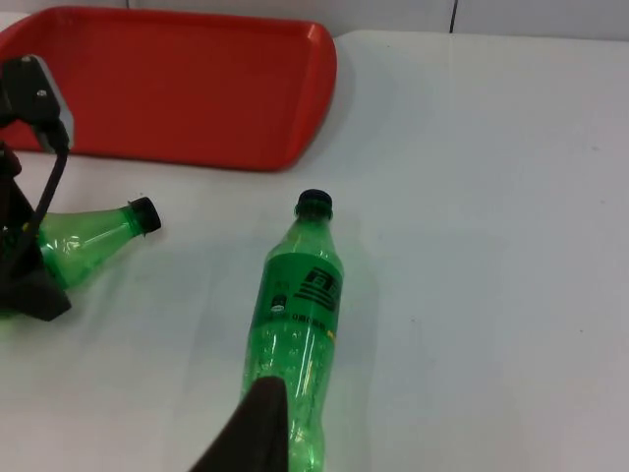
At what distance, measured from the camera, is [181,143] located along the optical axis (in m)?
0.593

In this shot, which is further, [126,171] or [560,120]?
[560,120]

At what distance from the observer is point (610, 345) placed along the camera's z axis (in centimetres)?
44.4

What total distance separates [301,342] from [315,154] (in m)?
0.255

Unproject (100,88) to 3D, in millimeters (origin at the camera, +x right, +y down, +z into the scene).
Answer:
(-230, -178, 654)

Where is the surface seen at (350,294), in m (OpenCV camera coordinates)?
(0.030, 0.033, 0.477)

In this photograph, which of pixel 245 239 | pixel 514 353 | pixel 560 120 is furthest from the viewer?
pixel 560 120

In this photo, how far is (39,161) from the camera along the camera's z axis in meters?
0.583

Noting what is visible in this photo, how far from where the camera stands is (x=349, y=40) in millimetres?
718

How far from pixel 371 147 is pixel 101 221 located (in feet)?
0.873

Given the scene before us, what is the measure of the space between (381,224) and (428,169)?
0.086 metres

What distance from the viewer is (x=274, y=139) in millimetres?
596

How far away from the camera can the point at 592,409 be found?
1.352 ft

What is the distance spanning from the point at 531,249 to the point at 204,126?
335mm

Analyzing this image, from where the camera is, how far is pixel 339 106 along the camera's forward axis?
2.086 feet

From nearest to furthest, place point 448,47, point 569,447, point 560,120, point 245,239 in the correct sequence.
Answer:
1. point 569,447
2. point 245,239
3. point 560,120
4. point 448,47

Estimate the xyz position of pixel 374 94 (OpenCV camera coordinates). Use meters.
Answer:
(0.066, -0.171, 0.648)

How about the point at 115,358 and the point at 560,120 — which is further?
the point at 560,120

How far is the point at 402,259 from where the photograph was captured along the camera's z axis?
50.0 centimetres

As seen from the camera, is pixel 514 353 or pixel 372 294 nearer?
pixel 514 353

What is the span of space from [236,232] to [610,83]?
0.445 m

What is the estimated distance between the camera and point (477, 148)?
589 millimetres

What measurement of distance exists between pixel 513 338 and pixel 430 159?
0.672 ft
